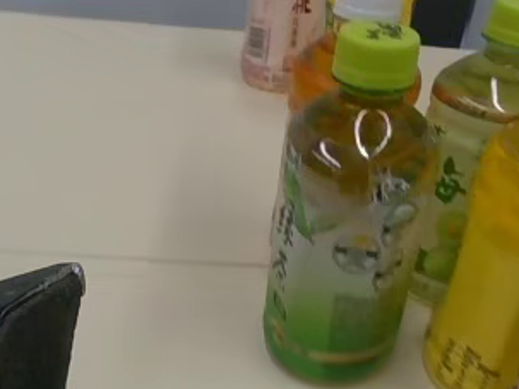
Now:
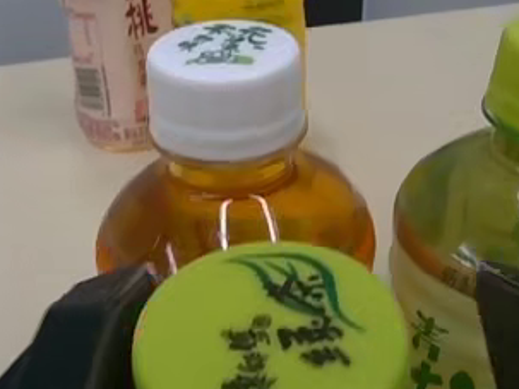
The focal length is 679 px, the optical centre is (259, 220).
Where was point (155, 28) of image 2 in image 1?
[309, 10]
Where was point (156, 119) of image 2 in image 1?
[338, 4]
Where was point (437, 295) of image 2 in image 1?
[445, 114]
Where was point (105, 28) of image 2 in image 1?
[278, 2]
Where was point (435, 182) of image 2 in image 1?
[455, 67]
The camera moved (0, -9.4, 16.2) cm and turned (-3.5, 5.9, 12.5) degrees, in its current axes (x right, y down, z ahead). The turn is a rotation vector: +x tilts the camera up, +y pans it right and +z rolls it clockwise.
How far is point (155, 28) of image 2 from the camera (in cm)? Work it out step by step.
In image 1: (309, 10)
Lens distortion: small
Corrected for the turn = (309, 10) rotated by (3.5, -5.9, -12.5) degrees = (188, -35)
Shift in y = -35 - 28 = -63 px
Pixels from centre = -35 - 220 = -255 px
Depth = (focal length * move down - pixels from centre * move ahead) / shift = (679 * (-9.4) - (-255) * 16.2) / (-63) = (-6382.6 - (-4131)) / (-63) = -2251.6 / (-63) = 35.7 cm
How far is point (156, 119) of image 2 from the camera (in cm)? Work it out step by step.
In image 1: (338, 4)
Lens distortion: small
Corrected for the turn = (338, 4) rotated by (3.5, -5.9, -12.5) degrees = (215, -46)
Shift in y = -46 - 119 = -165 px
Pixels from centre = -46 - 220 = -266 px
Depth = (focal length * move down - pixels from centre * move ahead) / shift = (679 * (-9.4) - (-266) * 16.2) / (-165) = (-6382.6 - (-4309.2)) / (-165) = -2073.4 / (-165) = 12.6 cm
